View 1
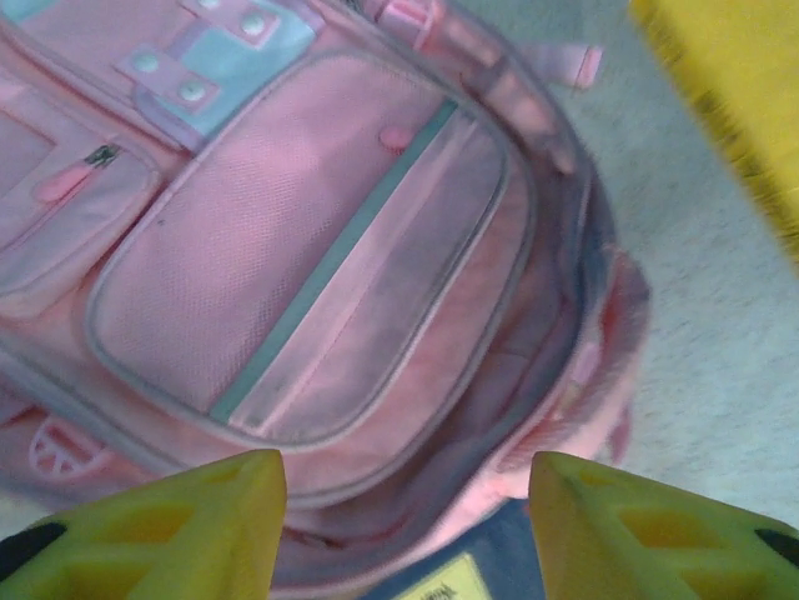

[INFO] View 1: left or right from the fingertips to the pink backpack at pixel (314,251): left
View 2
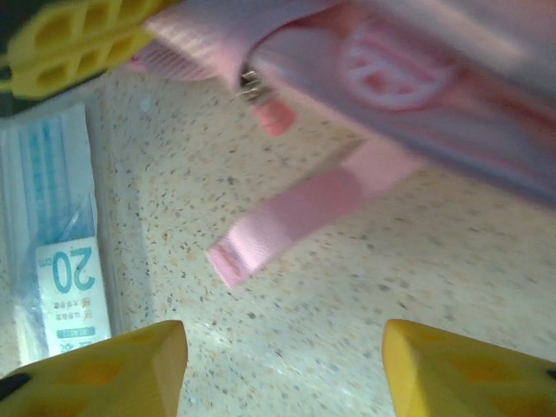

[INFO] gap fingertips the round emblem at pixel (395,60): 8.5 cm
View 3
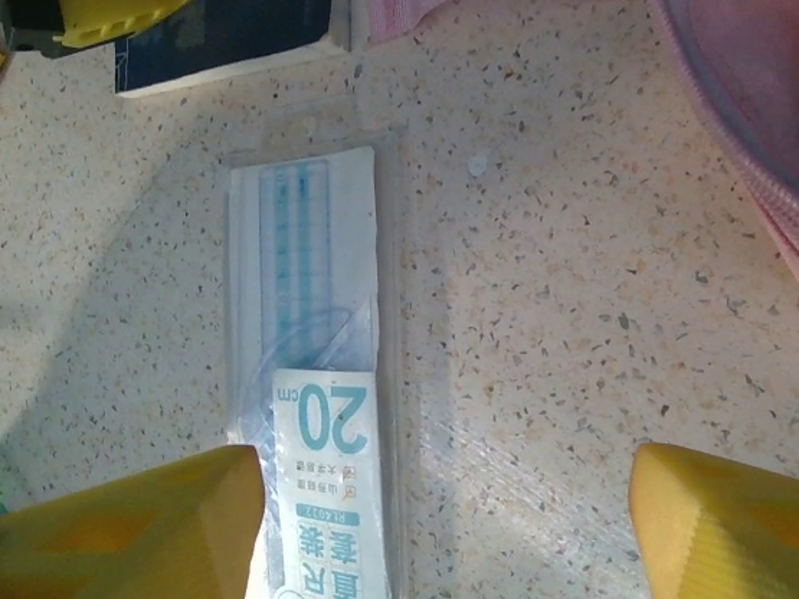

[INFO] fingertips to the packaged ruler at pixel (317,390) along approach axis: 10.4 cm
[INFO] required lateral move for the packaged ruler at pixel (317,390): left
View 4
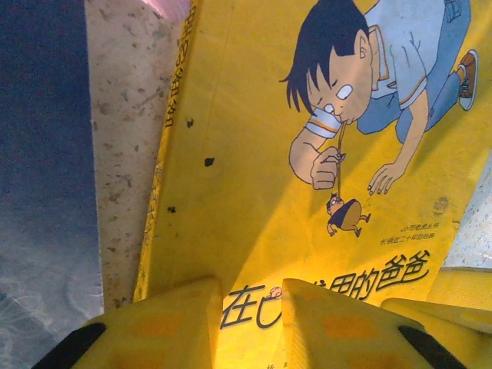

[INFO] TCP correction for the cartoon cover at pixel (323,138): 2.3 cm right, then 4.3 cm up
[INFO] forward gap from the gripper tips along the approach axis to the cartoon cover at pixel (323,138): 2.3 cm
